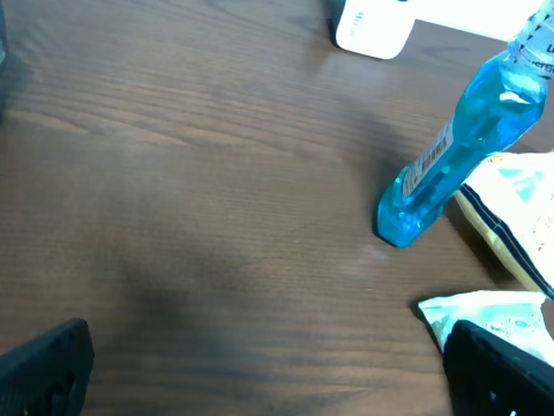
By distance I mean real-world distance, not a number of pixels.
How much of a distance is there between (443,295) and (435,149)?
0.103 meters

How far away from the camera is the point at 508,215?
26.3 cm

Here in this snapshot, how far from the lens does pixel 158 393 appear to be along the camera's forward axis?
17.8cm

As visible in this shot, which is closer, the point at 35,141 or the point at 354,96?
the point at 35,141

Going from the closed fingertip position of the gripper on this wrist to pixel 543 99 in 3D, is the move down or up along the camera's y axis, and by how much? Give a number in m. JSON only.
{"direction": "up", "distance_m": 0.089}

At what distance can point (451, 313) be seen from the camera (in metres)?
0.239

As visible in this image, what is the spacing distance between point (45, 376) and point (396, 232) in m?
0.234

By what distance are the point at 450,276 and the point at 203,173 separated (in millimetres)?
195

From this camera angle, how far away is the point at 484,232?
27.9cm

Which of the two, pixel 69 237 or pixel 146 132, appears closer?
pixel 69 237

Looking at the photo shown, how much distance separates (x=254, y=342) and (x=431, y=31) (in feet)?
1.797

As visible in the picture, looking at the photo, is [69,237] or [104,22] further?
[104,22]

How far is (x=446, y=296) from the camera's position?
10.44 inches

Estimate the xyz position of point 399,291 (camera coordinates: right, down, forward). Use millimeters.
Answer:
(83, 57, 256)

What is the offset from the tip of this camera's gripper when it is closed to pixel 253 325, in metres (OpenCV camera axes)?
(-0.010, 0.033, 0.117)

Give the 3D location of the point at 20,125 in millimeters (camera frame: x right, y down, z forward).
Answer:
(-174, -56, 246)

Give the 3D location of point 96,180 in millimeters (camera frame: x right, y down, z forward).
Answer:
(-117, -18, 238)

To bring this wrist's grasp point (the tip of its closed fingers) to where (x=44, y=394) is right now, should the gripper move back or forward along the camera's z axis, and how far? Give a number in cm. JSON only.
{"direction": "back", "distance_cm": 1.9}

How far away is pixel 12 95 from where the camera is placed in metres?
0.260

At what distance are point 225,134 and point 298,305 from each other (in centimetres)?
14.8

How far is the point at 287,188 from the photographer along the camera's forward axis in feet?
0.928

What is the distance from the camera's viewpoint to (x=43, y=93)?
0.886 ft

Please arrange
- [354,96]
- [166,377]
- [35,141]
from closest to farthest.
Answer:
1. [166,377]
2. [35,141]
3. [354,96]

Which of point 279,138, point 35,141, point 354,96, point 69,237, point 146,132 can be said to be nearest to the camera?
point 69,237

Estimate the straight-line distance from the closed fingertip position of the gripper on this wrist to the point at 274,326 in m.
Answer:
0.125

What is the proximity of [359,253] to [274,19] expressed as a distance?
0.319 meters

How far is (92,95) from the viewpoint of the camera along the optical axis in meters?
0.283
